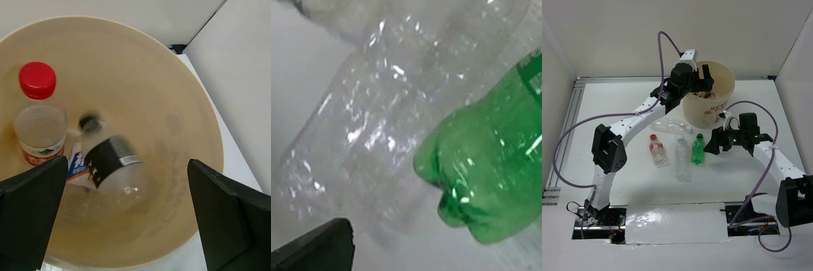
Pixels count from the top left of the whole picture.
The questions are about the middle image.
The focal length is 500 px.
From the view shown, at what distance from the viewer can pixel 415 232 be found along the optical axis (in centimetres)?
29.6

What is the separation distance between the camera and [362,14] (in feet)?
1.103

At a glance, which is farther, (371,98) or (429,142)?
(371,98)

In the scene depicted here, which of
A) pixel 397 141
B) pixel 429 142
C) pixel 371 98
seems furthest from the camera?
pixel 397 141

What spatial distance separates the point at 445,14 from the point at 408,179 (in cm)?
10.9

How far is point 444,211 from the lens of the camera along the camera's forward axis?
0.225m

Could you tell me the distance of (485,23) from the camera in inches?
9.39

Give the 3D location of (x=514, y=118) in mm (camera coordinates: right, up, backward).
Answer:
(44, 7, -201)

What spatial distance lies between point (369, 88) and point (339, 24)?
10.5cm

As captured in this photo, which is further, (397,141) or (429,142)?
(397,141)

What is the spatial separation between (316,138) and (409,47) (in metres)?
0.085

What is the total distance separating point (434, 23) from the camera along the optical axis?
0.234 meters

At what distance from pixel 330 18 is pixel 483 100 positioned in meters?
0.138

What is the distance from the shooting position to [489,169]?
20.9 centimetres

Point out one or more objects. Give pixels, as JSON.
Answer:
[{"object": "clear white-capped bottle", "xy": [416, 55]}]

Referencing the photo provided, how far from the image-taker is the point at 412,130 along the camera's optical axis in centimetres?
28.1

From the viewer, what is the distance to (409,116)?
10.73 inches

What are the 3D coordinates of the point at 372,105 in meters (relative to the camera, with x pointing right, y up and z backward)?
(-0.016, 0.015, -0.262)
